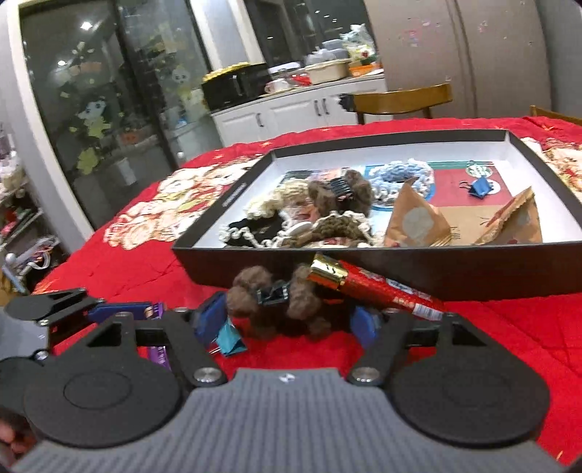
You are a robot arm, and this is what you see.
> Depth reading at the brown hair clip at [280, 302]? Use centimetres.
12.9 centimeters
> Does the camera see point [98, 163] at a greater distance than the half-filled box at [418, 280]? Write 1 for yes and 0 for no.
1
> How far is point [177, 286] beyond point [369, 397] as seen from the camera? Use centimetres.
18.7 centimeters
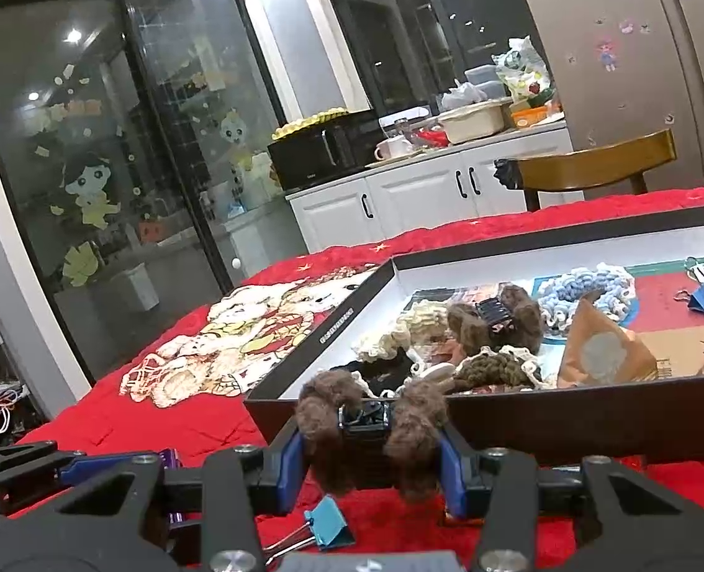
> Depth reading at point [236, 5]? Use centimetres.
223.8 centimeters
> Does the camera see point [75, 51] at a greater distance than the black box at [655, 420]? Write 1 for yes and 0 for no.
1
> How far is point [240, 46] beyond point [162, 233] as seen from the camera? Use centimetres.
44.2 centimeters
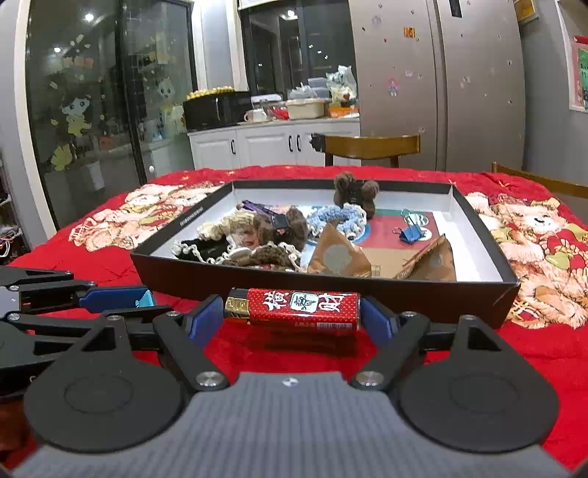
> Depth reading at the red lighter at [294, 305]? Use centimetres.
13.7 centimeters
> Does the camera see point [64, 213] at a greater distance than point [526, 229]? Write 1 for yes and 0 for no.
1
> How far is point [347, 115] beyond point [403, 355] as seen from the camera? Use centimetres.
162.6 centimeters
